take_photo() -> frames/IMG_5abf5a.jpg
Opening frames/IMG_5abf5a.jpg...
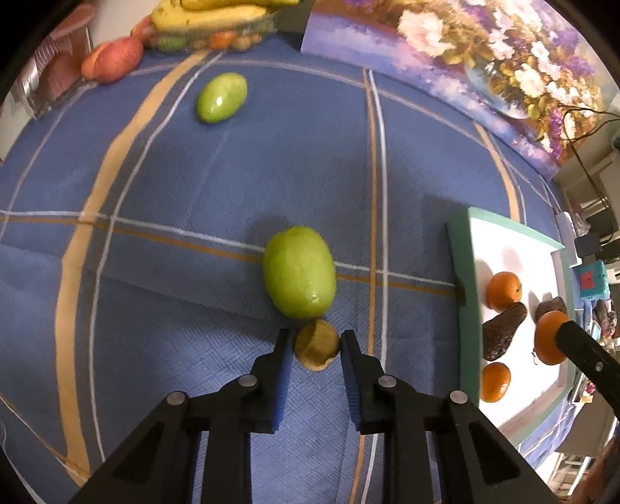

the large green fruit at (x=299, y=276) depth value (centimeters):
11.1
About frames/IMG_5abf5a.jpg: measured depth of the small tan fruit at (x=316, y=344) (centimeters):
11.4
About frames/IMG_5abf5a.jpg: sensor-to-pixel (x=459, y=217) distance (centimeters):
16.2
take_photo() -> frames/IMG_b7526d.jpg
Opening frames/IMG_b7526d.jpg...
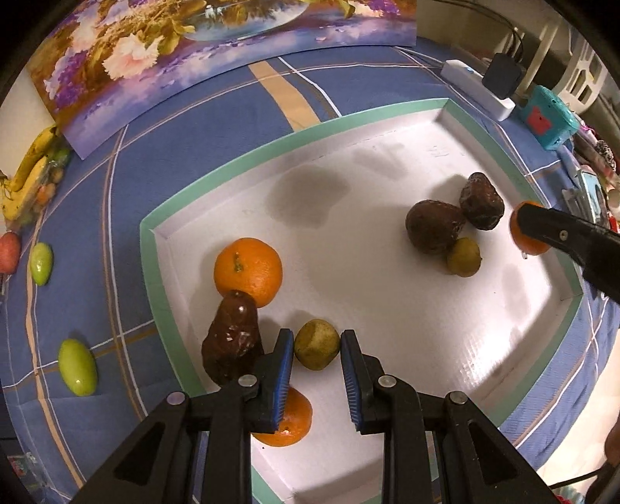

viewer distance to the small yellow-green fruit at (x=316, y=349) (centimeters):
11.3
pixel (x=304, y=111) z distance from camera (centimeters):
17.7
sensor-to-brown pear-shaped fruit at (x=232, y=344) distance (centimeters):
10.0
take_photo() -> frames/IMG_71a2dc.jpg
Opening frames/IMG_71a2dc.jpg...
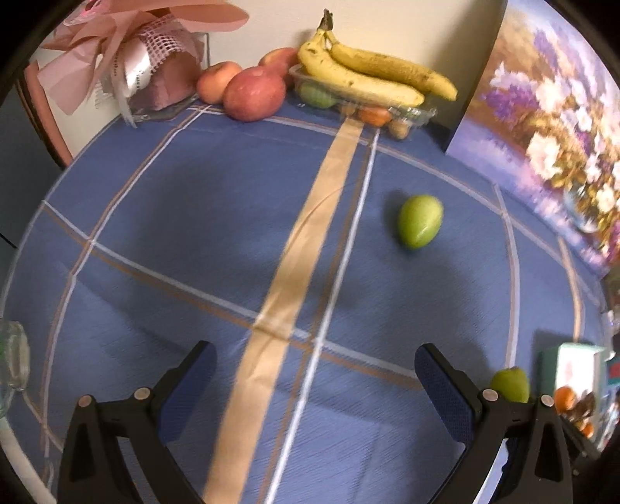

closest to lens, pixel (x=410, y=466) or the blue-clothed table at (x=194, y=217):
pixel (x=410, y=466)
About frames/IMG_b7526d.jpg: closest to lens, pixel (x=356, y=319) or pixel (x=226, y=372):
pixel (x=226, y=372)
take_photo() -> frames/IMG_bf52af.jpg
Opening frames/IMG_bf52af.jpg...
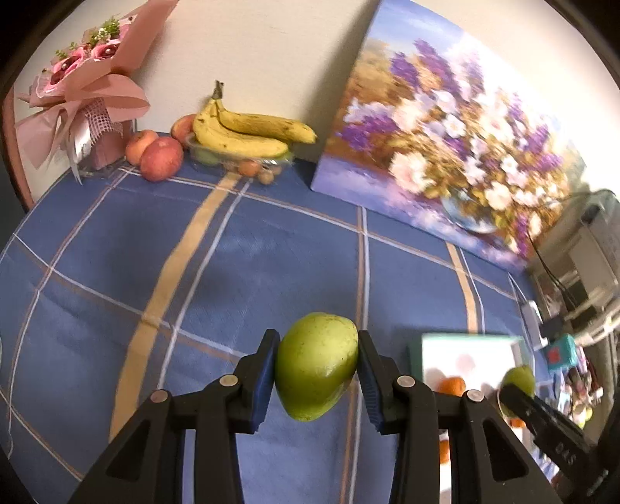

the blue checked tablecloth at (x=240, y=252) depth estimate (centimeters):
27.6
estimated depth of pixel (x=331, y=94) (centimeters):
33.1
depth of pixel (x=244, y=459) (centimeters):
15.6
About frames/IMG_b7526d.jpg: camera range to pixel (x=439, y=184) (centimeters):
15.9
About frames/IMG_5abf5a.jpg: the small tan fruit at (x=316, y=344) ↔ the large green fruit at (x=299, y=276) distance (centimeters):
3.5
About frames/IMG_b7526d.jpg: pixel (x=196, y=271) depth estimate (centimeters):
14.5
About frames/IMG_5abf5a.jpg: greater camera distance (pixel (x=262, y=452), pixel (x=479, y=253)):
pixel (x=479, y=253)
